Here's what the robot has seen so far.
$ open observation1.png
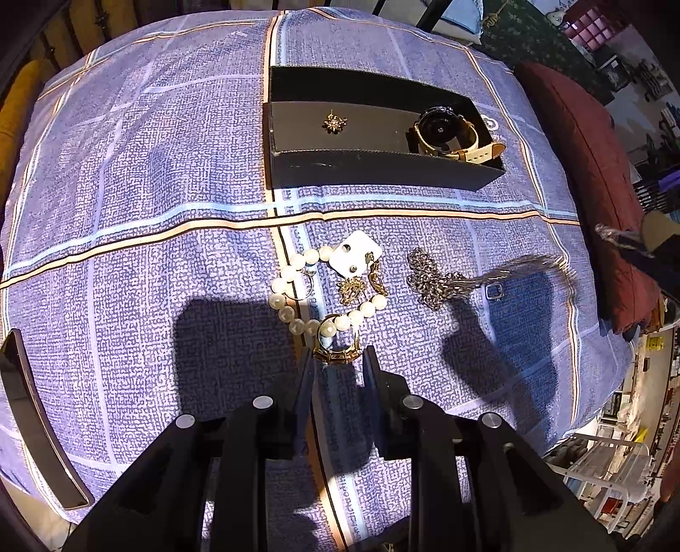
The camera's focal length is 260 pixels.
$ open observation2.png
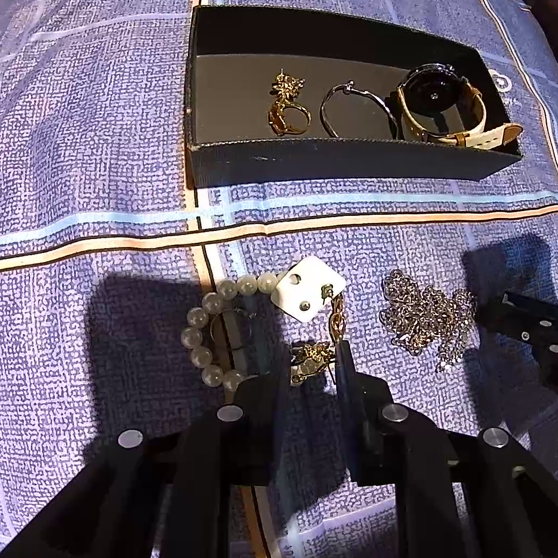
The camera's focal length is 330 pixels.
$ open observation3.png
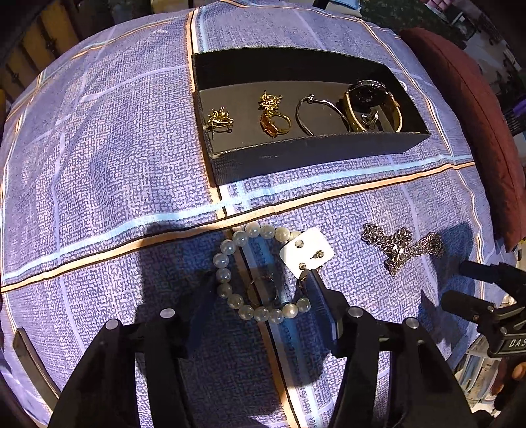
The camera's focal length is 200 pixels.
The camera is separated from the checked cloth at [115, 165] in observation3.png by 12.3 centimeters.
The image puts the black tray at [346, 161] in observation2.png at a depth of 16.4 centimeters.
